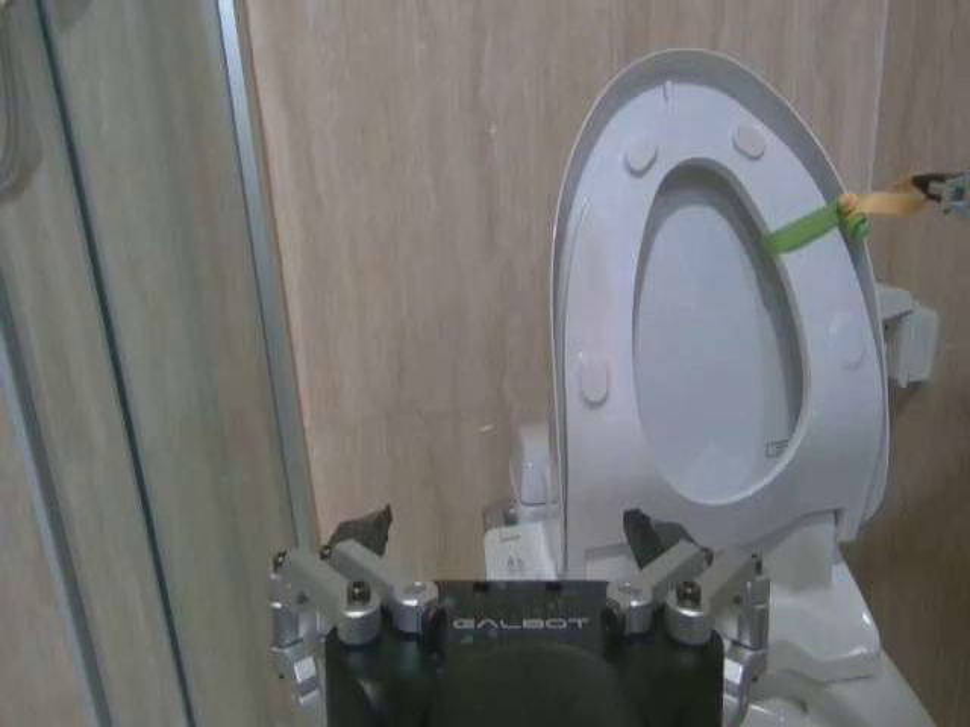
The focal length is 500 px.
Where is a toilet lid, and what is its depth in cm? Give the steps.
Location: (719, 367)
Edges: (552, 312), (874, 286)
Size in pixels = sqrt((874 - 552)**2 + (312 - 286)**2) = 323 px
Physical size ~ 37.4 cm
Distance from the camera = focal length * physical size / size in pixels = 500 * 37.4 / 323 = 57.9 cm
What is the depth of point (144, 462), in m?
0.516
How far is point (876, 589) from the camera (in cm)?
96.9
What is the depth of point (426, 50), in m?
0.800
